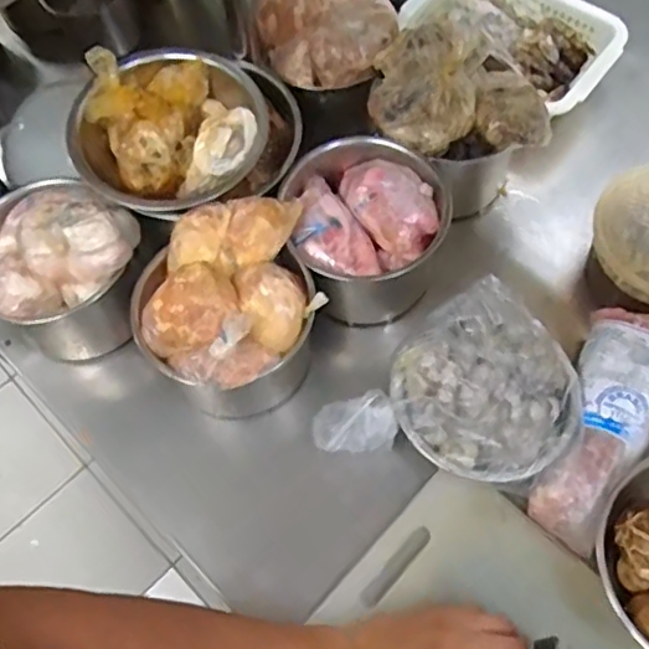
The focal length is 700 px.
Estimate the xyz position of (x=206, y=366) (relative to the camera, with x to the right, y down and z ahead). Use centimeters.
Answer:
(-9.4, 3.4, 56.4)

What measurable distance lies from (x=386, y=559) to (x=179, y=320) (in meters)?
0.264

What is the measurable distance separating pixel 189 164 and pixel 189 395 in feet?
0.692

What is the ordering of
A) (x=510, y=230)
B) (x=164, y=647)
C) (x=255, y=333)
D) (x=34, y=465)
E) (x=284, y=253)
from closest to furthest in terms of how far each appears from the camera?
(x=164, y=647) < (x=255, y=333) < (x=284, y=253) < (x=510, y=230) < (x=34, y=465)

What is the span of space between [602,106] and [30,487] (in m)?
1.429

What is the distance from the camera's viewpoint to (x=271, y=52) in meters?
0.780

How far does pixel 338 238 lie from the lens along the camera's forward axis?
639mm

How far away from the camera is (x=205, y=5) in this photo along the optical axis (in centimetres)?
111.1

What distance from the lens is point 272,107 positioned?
2.304 ft

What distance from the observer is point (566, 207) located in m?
0.761

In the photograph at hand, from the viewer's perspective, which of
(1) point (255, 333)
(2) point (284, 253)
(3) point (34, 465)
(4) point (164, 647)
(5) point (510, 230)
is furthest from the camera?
(3) point (34, 465)

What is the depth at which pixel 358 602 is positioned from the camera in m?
0.578

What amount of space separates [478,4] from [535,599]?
2.097 ft

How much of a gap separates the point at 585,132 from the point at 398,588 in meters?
0.543

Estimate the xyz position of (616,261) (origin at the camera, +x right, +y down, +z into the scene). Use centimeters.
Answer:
(26.2, -5.7, 62.5)

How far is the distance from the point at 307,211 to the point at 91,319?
0.233m

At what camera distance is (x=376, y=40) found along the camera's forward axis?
27.18 inches

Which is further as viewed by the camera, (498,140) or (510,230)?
(510,230)

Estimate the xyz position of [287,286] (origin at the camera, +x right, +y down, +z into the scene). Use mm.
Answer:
(-30, -31, 570)

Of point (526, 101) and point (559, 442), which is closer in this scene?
point (559, 442)

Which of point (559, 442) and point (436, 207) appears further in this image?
point (436, 207)

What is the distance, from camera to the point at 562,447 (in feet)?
1.882

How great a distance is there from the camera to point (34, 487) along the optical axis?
1622 mm
